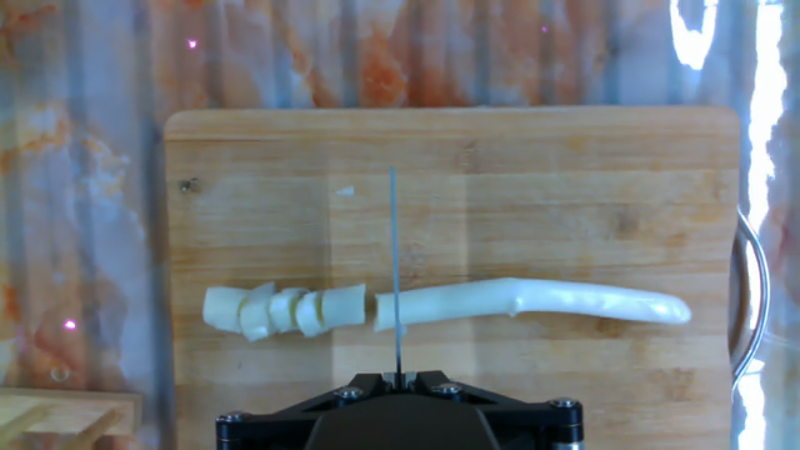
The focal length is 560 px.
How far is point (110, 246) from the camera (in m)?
0.340
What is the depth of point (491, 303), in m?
0.322
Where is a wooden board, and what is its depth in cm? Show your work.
Location: (581, 194)
Edges: (171, 278), (728, 278)
Apparent size = 728 - 171 = 557 px
True size ≈ 33.2 cm
Distance = focal length · true size / apparent size = 560 · 33.2 / 557 = 33.4 cm
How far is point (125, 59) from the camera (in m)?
0.333
